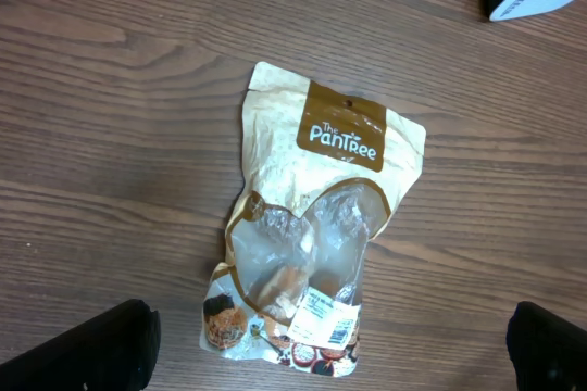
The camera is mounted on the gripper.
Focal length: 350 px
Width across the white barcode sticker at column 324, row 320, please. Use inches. 1.8 inches.
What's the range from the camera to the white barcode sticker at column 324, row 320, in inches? 10.5 inches.
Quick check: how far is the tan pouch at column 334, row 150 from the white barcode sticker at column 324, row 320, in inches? 5.0 inches.
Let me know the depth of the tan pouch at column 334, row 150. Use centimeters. 26.1 centimeters.
